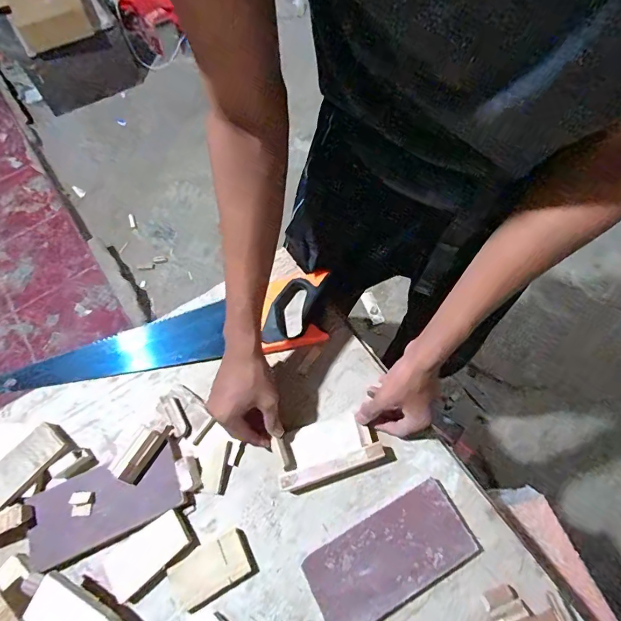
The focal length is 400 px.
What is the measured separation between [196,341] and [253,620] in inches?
14.29

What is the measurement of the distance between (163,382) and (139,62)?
194.3cm

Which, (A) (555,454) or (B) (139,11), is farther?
(B) (139,11)

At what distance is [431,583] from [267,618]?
7.65 inches

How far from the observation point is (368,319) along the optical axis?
4.626 feet

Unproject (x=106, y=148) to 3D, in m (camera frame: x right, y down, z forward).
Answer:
(-0.893, -0.707, 1.736)

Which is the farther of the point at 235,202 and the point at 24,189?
the point at 24,189

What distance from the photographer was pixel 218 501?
0.52 meters

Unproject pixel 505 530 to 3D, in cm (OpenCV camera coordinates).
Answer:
(24.1, 27.3, 49.2)

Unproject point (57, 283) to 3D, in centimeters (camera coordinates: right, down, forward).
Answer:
(-86.6, -9.3, 135.8)

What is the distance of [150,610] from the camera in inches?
18.51

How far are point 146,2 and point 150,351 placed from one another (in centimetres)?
205.7

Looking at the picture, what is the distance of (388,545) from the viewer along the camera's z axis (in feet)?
1.56

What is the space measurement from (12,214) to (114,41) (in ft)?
3.11

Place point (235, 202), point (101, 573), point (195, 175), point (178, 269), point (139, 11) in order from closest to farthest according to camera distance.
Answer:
point (235, 202), point (101, 573), point (178, 269), point (195, 175), point (139, 11)

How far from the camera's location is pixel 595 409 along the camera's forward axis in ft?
4.30

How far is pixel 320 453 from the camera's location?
20.60 inches

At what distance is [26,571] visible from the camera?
487 millimetres

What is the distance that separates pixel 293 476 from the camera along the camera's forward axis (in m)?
0.50

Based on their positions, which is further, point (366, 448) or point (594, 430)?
point (594, 430)

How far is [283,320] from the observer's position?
639mm

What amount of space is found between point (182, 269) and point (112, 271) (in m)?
0.24

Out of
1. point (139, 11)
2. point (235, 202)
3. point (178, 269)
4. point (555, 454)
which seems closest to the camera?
point (235, 202)
